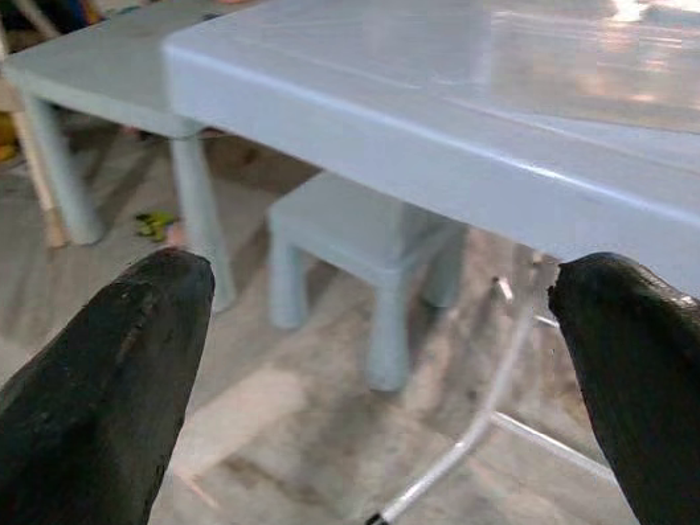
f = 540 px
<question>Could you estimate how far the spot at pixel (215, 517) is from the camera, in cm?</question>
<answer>83.0 centimeters.</answer>
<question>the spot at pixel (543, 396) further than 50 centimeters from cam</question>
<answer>Yes.</answer>
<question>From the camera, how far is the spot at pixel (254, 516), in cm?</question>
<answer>83.2 centimeters.</answer>
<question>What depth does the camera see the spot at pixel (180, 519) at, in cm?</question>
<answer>82.8 centimeters.</answer>
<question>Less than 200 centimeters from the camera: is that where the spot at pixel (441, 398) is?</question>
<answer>Yes.</answer>
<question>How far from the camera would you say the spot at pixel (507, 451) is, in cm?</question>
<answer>89.7 centimeters.</answer>
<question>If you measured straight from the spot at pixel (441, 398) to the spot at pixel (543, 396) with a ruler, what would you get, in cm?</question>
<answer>18.2 centimeters.</answer>
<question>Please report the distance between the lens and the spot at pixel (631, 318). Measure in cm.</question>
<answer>8.0 centimeters.</answer>
